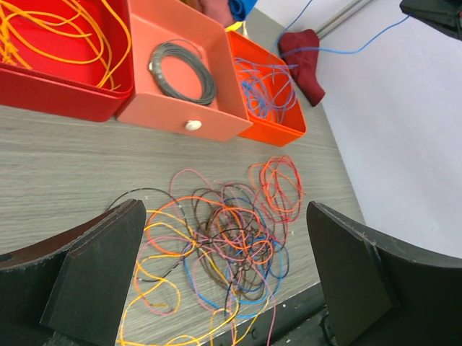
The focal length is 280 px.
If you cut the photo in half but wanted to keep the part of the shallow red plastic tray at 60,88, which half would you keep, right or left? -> left
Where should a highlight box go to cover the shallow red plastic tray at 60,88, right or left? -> left
